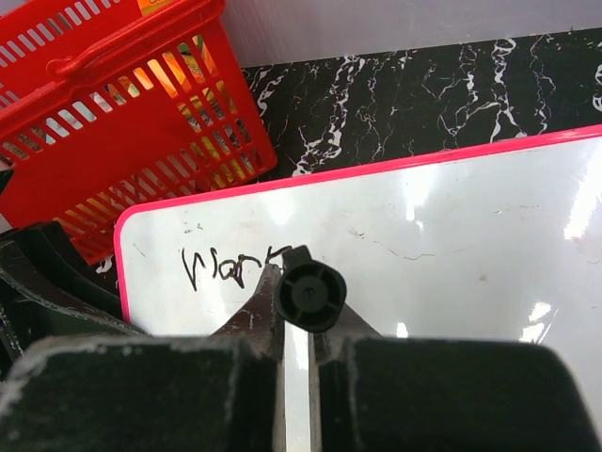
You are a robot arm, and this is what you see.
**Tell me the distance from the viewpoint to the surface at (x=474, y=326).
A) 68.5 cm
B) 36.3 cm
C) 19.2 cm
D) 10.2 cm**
C)

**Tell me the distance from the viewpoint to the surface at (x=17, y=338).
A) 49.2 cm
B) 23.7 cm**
B)

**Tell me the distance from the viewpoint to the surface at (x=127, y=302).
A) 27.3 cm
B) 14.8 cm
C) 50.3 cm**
A)

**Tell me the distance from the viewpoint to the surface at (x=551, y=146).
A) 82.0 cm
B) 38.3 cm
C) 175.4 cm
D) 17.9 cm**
D)

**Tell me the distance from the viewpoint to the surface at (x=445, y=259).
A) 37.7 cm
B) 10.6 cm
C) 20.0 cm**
C)

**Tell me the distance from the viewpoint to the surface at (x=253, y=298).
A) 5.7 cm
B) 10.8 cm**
B)

